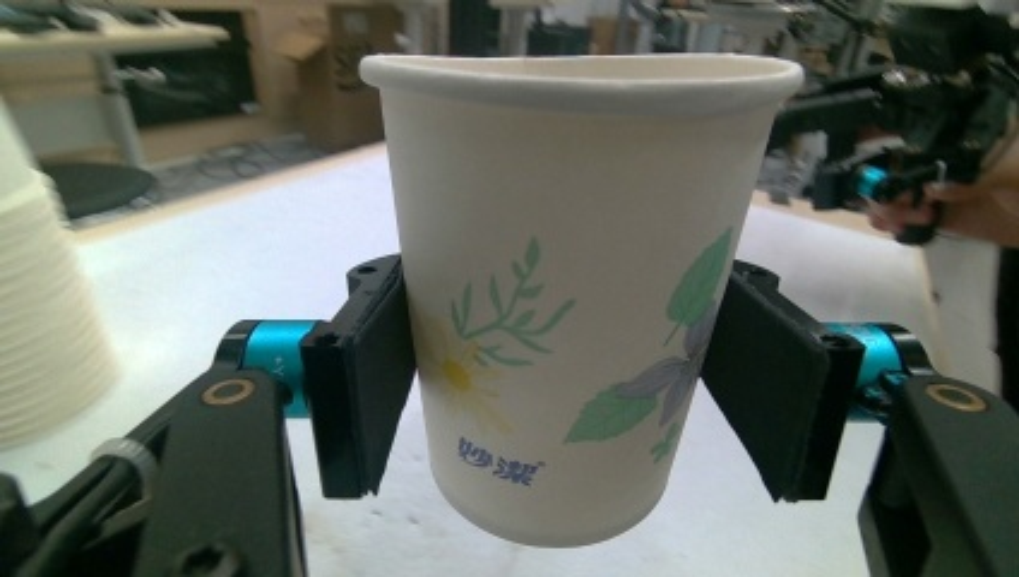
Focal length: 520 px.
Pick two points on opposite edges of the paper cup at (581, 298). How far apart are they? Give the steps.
True span ≈ 9.2 cm
Endpoints: (581, 58), (581, 544)
Span in pixels = 544 - 58 = 486 px
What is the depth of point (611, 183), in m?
0.06
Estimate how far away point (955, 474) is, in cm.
5.4
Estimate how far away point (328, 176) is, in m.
0.50
